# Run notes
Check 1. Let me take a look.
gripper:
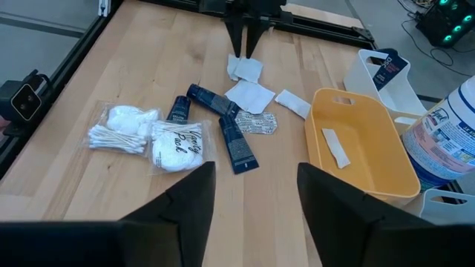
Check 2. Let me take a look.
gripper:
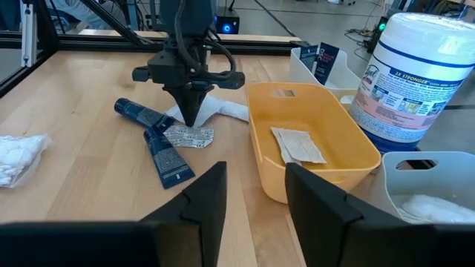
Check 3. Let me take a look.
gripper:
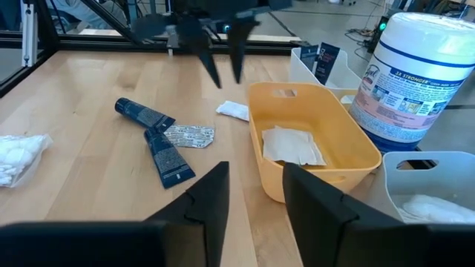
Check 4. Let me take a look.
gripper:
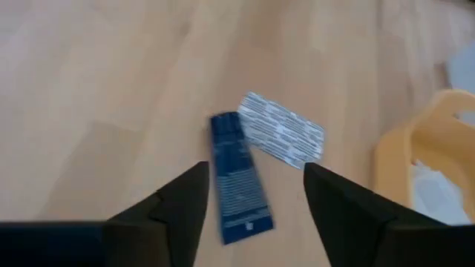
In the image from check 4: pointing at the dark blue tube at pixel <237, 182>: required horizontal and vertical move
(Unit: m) 0.010m to the left; 0.049m down
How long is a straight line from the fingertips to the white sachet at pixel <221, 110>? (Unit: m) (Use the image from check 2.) 0.368m
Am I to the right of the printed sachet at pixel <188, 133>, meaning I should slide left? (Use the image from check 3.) yes
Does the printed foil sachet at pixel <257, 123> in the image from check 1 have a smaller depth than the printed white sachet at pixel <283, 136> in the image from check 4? no
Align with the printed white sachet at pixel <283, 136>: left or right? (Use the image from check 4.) right
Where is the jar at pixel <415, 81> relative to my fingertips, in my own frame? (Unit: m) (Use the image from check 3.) 0.198m to the right; 0.012m up; 0.186m forward
